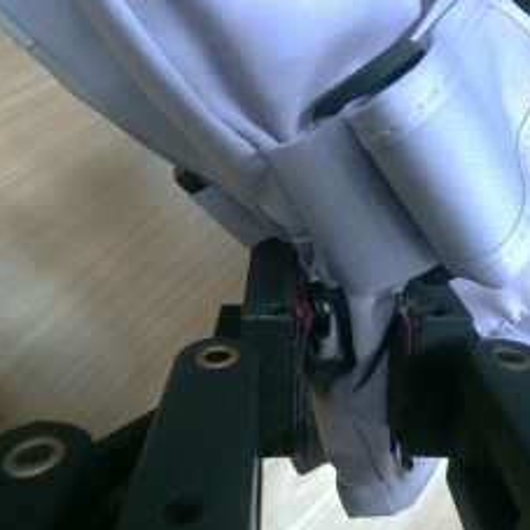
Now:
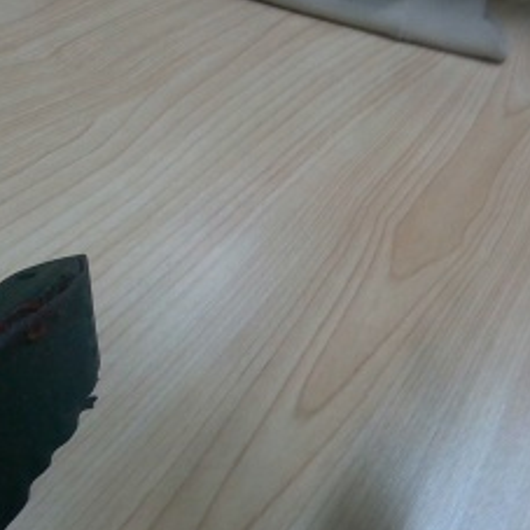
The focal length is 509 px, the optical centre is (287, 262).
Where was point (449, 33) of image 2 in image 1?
out of view
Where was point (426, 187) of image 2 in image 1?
hidden
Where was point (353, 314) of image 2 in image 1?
hidden
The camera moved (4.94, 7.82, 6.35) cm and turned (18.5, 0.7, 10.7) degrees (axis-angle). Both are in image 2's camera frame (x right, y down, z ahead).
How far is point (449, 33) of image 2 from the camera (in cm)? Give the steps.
Match in image 1: out of view, so can't triangulate
Depth ≈ 28.3 cm
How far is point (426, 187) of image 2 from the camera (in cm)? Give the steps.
Match in image 1: hidden, so can't triangulate
Depth ≈ 20.1 cm
